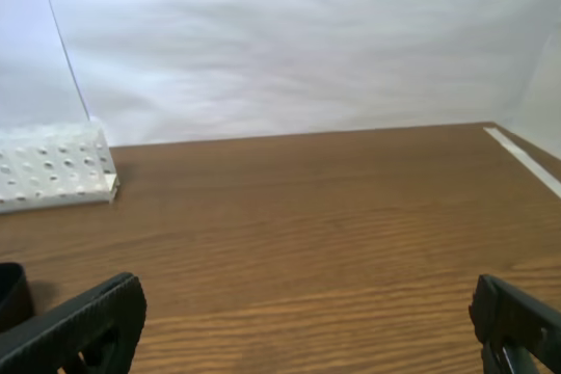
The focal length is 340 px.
1. How far apart are the fingertips and the rack at [44, 165]? A rough figure will do.
roughly 428 mm
